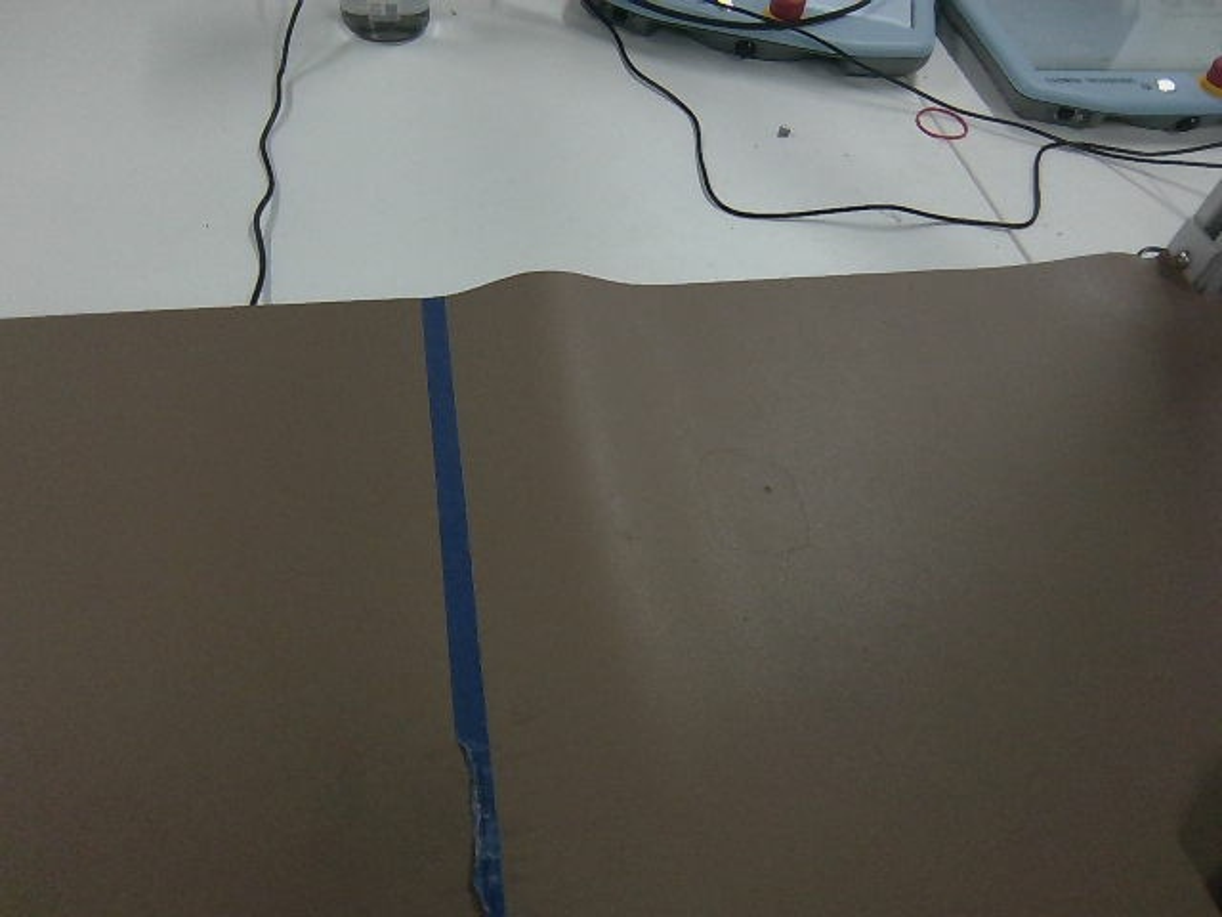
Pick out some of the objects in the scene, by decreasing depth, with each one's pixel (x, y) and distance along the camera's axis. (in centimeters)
brown paper sheet: [881, 595]; 32.1 cm
blue tape strip: [464, 656]; 29.1 cm

